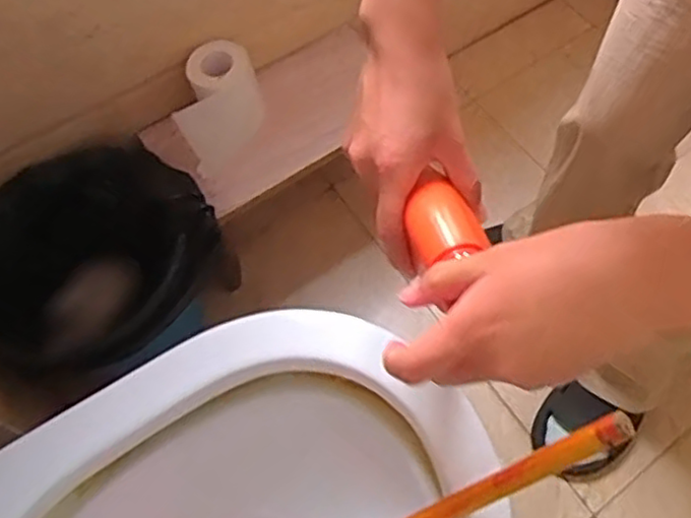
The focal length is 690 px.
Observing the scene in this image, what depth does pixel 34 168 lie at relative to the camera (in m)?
0.898

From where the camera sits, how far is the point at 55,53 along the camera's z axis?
79.0cm

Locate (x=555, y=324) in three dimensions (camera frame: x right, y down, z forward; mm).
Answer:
(91, 26, 297)

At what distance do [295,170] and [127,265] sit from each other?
240 millimetres

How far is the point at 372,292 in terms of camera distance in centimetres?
102.9

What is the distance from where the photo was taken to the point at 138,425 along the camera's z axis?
0.593 metres

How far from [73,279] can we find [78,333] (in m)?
0.066

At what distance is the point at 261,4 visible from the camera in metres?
0.882

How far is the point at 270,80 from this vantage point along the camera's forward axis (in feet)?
3.193

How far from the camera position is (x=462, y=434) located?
57.6cm

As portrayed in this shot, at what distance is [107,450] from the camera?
59.1 centimetres

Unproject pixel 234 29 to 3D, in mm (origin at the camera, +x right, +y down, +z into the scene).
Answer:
(-148, -311, 897)

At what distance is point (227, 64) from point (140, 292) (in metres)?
0.305

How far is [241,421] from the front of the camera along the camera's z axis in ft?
2.501

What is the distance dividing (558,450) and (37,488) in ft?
1.297

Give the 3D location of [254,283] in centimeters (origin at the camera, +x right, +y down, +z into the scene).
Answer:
(-13.9, 3.1, 110.3)

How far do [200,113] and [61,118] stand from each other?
0.175 m
